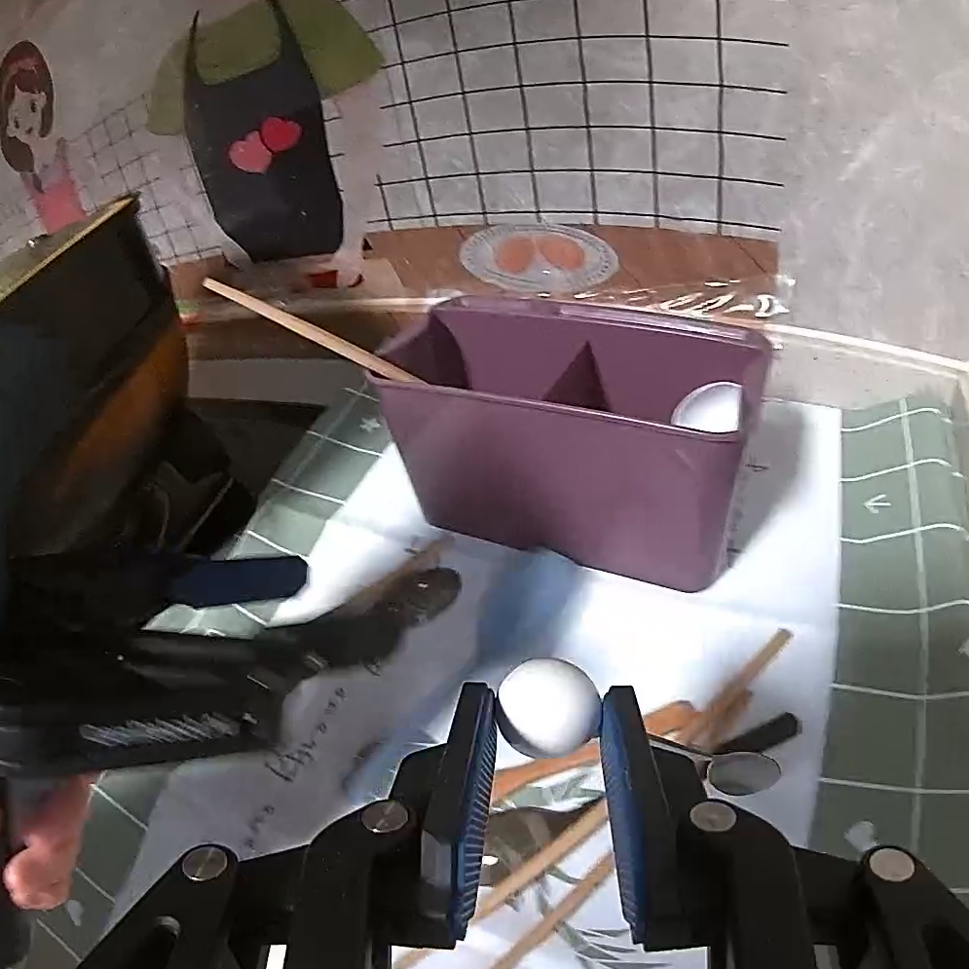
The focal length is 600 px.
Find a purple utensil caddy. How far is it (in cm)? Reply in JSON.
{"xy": [538, 437], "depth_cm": 26.3}
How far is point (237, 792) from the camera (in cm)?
25.2
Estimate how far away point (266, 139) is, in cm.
35.9
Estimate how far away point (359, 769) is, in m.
0.262
